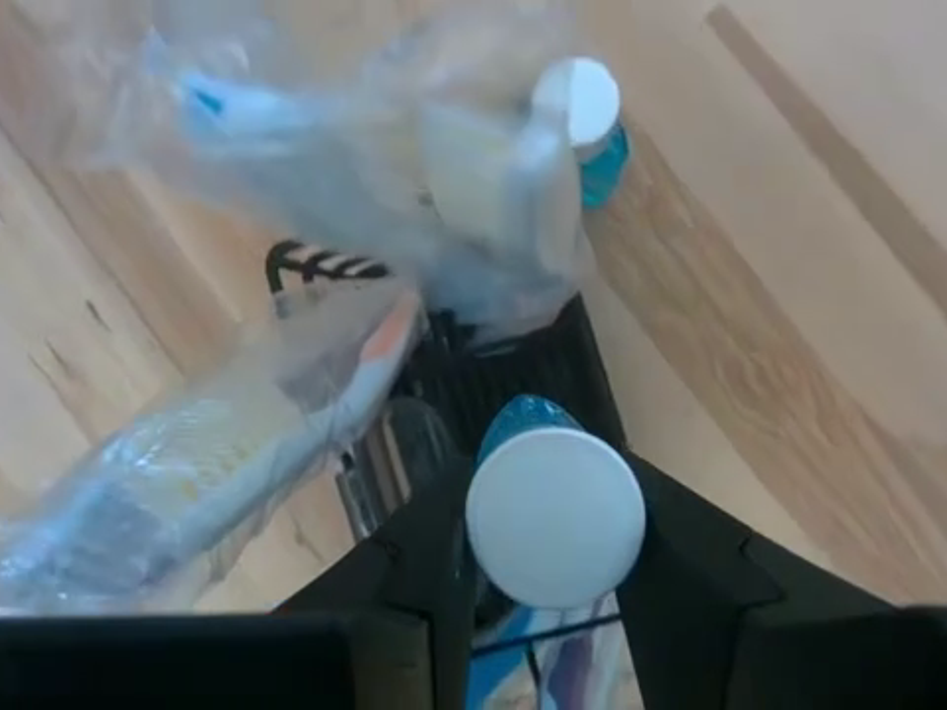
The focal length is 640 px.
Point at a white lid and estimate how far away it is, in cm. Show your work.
Location: (553, 511)
Endpoints: (466, 517), (644, 517)
Apparent size = 644 - 466 = 178 px
Real size ~ 2.3 cm
Distance from the camera = focal length * real size / apparent size = 640 * 2.3 / 178 = 8.3 cm
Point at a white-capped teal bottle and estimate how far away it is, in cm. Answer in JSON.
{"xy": [581, 91], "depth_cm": 16.2}
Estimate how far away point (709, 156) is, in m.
0.244
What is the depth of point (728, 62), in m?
0.242
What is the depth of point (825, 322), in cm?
24.2
